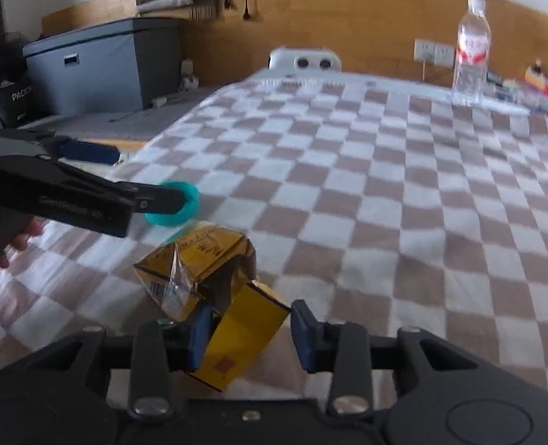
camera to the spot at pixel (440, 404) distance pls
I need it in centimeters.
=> 5.2 centimeters.
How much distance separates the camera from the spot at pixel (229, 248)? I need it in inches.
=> 5.7 inches.
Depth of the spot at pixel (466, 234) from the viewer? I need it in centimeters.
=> 25.6 centimeters.
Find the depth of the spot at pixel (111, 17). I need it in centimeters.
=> 136.1 centimeters.
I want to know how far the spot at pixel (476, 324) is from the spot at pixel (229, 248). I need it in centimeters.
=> 16.4 centimeters.
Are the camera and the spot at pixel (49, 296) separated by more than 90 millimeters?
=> Yes.
